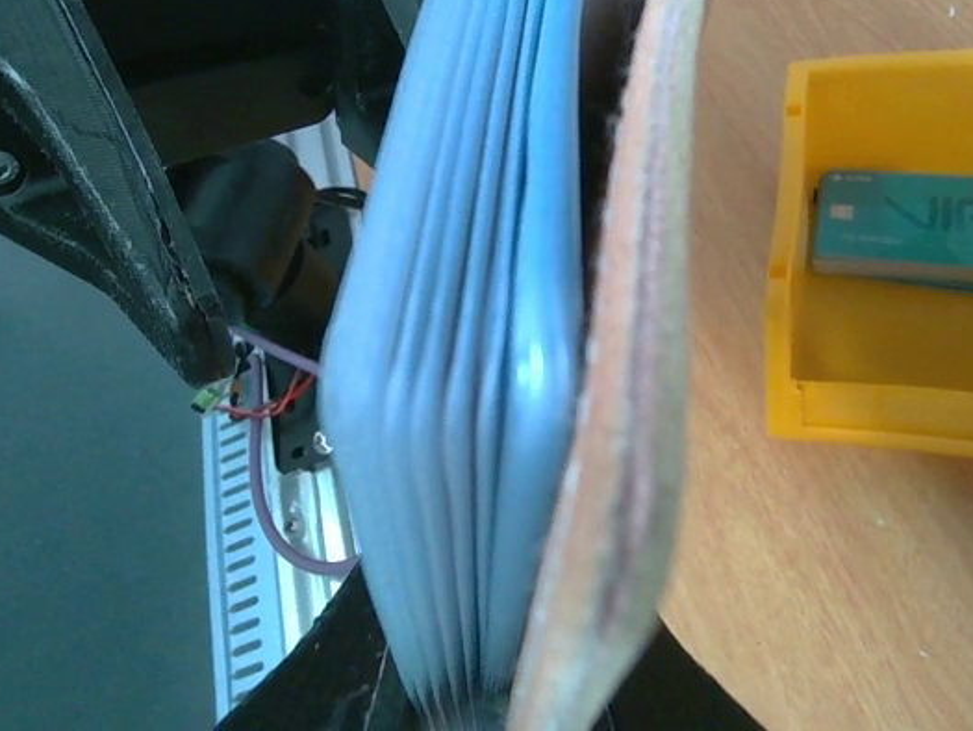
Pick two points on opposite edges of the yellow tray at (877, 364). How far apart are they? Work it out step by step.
True span: about 18.0 cm
Edge pixels: (922, 54), (922, 449)
Span in pixels = 449 - 54 = 395 px
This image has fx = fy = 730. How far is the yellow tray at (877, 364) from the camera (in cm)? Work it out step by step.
Depth = focal length * true span / span in pixels = 730 * 18.0 / 395 = 33.3 cm
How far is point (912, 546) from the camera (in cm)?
30.9
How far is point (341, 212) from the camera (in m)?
0.509
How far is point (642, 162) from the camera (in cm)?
6.8
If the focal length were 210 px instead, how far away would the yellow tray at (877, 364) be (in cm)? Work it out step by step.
Depth = focal length * true span / span in pixels = 210 * 18.0 / 395 = 9.6 cm
